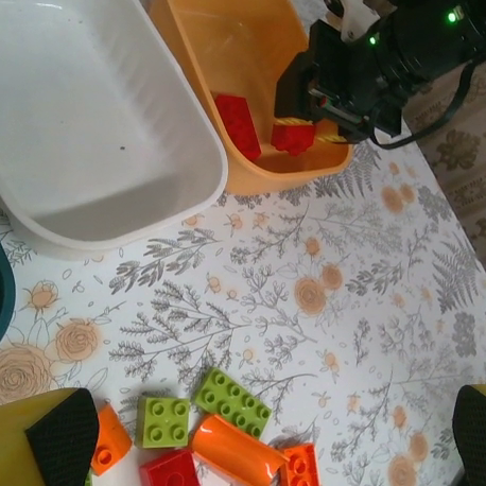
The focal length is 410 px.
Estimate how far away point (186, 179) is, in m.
0.357
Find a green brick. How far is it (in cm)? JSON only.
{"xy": [231, 401], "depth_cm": 32.5}
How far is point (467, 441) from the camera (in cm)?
8.8
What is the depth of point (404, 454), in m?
0.421
